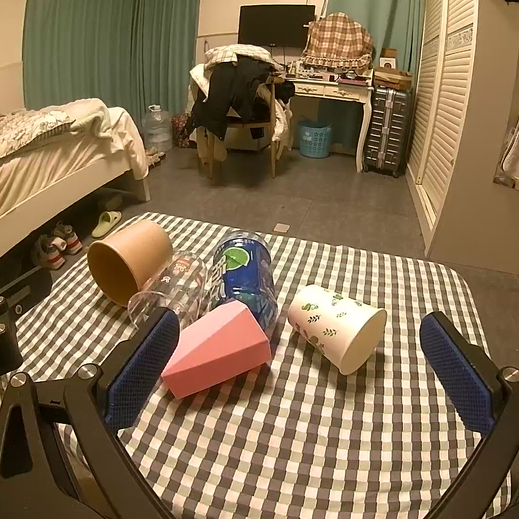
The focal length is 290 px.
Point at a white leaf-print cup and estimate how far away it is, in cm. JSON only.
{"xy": [339, 328], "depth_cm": 23.2}
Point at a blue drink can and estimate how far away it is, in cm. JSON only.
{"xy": [245, 278], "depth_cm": 26.9}
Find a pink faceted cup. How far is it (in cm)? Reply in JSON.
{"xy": [219, 349], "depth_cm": 21.0}
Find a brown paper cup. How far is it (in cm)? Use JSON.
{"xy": [130, 260], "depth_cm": 26.2}
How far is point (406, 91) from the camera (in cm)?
195.1
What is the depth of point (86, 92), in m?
2.140
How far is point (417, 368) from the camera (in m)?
0.253
